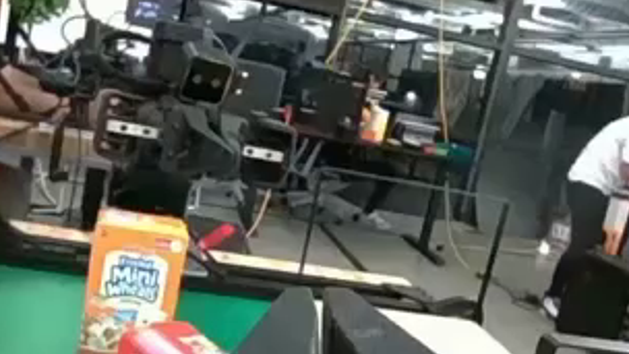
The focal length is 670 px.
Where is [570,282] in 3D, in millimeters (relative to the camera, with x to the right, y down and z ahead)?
(1355, 565, 3673)

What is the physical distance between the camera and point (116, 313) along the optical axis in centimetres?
52.0

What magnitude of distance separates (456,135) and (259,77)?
4329 millimetres

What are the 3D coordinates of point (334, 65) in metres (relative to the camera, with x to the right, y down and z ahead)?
(0.119, -0.723, 4.464)

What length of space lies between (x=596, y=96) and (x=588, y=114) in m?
0.144

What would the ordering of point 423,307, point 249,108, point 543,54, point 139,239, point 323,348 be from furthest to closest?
point 543,54, point 423,307, point 249,108, point 139,239, point 323,348

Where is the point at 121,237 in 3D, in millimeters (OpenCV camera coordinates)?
(-149, 46, 511)

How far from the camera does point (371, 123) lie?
14.459 ft

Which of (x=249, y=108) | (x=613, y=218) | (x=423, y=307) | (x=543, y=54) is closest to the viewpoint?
(x=249, y=108)

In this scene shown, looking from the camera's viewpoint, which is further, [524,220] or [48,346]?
[524,220]

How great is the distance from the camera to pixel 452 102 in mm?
4803

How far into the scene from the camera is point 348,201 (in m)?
4.891

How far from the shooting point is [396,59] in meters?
4.640

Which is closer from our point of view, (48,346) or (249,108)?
(48,346)

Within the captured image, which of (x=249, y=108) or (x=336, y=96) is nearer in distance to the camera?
(x=249, y=108)

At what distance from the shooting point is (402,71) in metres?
4.668

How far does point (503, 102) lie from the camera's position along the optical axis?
4.921 meters

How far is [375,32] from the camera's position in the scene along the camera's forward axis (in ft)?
14.982

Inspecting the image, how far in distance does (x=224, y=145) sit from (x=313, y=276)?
1.166ft

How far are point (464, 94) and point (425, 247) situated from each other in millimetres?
1102

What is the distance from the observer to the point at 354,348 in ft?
0.272

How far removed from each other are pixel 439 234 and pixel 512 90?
1146mm

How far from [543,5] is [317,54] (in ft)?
5.510
